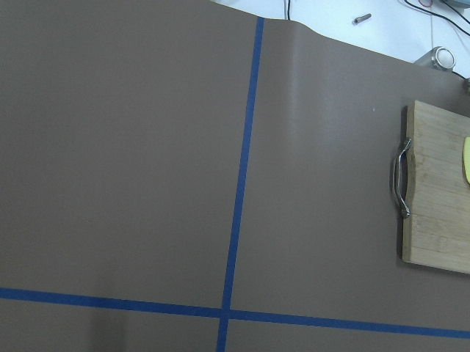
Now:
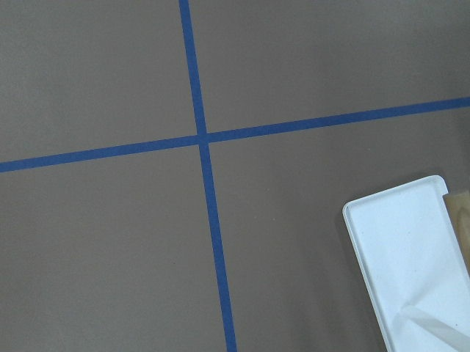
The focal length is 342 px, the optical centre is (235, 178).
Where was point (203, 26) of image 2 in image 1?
out of view
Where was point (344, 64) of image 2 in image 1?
[0, 233]
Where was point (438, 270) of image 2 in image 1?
out of view
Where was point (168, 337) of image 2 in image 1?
out of view
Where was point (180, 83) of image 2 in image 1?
out of view
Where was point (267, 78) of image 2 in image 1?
out of view
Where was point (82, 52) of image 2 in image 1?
out of view
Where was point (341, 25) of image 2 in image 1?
[15, 194]
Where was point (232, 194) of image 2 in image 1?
out of view
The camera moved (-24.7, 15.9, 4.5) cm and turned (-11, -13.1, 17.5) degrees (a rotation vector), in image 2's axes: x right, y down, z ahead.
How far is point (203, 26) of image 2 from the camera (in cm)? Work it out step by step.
In image 1: out of view, so can't triangulate
Estimated depth ≈ 35.3 cm
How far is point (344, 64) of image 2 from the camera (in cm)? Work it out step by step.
In image 1: (0, 233)
Lens distortion: small
Without the rotation = (0, 233) rotated by (11, 13.1, -17.5) degrees = (118, 213)
Shift in x = 118 − 344 = -226 px
Pixels from centre = 118 − 235 = -117 px
Depth = (focal length × move right − pixels from centre × move ahead) / shift = (342 × (-24.7) − (-117) × 4.5) / (-226) = (-8447.4 − (-526.5)) / (-226) = -7920.9 / (-226) = 35.0 cm
